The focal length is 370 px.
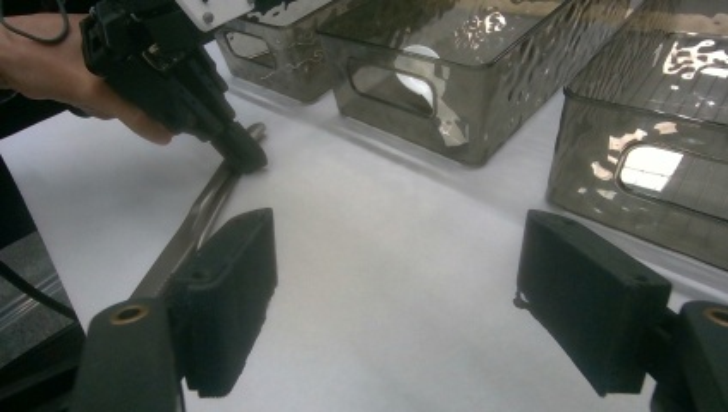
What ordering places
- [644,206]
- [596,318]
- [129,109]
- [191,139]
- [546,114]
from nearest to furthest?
[596,318] < [644,206] < [129,109] < [546,114] < [191,139]

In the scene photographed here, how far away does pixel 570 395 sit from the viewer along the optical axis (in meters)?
0.159

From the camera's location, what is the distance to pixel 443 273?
0.694ft

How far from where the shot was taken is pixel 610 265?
71 millimetres

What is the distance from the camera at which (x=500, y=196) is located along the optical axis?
0.243 m

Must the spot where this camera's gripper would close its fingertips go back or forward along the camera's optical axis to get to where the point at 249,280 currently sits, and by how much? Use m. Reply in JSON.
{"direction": "back", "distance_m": 0.032}

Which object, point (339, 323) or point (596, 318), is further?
point (339, 323)

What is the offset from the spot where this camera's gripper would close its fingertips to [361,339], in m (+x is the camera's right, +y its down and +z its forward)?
(-0.010, 0.062, 0.081)

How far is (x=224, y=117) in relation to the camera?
28.0 cm

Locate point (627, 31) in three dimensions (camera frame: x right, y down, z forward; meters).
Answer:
(0.158, -0.104, 0.222)

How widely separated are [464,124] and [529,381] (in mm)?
152

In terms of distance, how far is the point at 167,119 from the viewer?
0.251 metres

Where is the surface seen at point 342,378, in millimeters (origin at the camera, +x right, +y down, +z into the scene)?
(-10, 84, 181)

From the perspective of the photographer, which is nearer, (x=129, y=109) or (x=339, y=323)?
(x=339, y=323)

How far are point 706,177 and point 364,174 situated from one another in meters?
0.191

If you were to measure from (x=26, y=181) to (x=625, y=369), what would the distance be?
0.480m

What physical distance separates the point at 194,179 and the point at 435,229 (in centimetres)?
20.7

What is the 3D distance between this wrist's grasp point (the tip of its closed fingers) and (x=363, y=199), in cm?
15.1

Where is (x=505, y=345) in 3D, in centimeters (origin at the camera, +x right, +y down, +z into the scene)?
(6.8, 6.7, 17.8)

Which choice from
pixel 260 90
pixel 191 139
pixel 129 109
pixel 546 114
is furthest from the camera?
pixel 260 90

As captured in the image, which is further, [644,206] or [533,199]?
[533,199]

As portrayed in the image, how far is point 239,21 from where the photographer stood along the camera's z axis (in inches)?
13.80

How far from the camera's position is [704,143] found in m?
0.152

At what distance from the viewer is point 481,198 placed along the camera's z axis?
0.804 feet

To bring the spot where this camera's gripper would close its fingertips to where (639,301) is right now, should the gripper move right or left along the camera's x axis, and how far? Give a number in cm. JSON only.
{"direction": "right", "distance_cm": 4.0}

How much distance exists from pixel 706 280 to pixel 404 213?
0.522ft

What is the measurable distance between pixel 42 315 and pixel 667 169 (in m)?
1.470
